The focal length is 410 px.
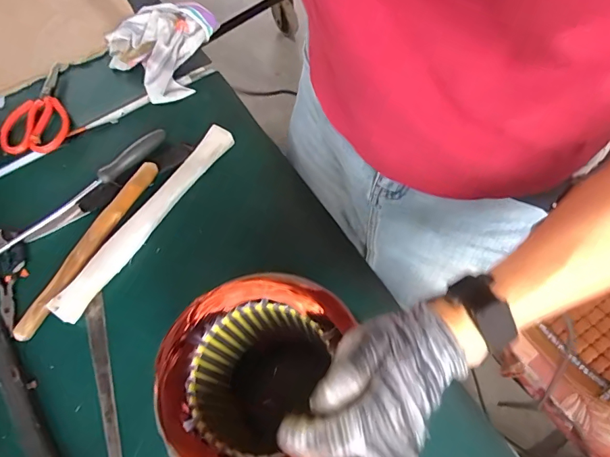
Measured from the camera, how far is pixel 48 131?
0.591m

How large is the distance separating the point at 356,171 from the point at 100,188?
33.1cm

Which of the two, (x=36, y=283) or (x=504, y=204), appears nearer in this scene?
(x=504, y=204)

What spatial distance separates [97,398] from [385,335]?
34.6 centimetres

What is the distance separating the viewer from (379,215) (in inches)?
18.16

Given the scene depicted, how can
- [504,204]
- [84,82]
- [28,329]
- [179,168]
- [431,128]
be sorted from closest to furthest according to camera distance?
1. [431,128]
2. [504,204]
3. [28,329]
4. [179,168]
5. [84,82]

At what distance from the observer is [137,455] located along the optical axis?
0.402m

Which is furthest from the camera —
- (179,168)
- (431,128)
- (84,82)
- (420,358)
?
(84,82)

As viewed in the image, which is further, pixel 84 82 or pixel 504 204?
pixel 84 82

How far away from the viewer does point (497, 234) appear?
0.403 meters

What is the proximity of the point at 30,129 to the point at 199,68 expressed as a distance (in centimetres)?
25.2

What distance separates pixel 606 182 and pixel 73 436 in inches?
20.31

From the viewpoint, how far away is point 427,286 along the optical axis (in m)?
0.513

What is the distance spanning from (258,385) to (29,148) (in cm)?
45.7

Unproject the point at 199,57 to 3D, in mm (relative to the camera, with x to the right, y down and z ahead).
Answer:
(-162, -263, 655)

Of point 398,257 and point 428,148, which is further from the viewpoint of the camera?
point 398,257

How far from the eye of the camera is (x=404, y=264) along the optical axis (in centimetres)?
50.3

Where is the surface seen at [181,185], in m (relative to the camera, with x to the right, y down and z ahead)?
(-0.157, -0.053, 0.531)

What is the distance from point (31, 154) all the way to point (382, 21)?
52.6cm

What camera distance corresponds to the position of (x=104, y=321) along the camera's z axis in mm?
467

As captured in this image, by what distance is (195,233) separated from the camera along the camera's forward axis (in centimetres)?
51.3

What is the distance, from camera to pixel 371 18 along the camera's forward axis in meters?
0.270

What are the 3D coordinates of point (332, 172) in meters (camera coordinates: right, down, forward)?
(0.033, -0.066, 0.495)
